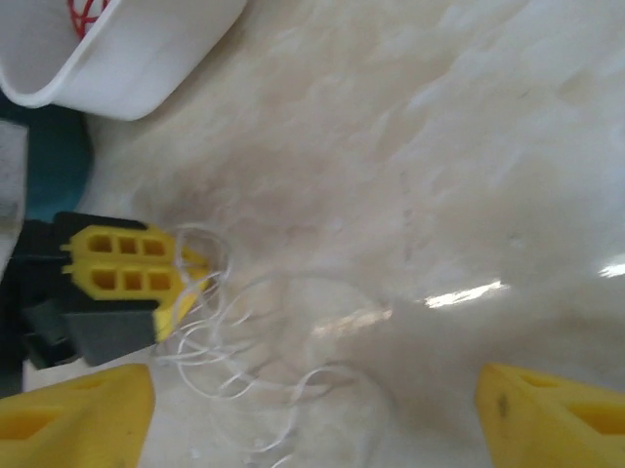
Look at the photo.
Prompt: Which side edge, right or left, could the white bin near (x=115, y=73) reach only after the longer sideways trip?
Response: Right

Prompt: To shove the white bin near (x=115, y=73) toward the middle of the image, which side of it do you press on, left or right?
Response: Left

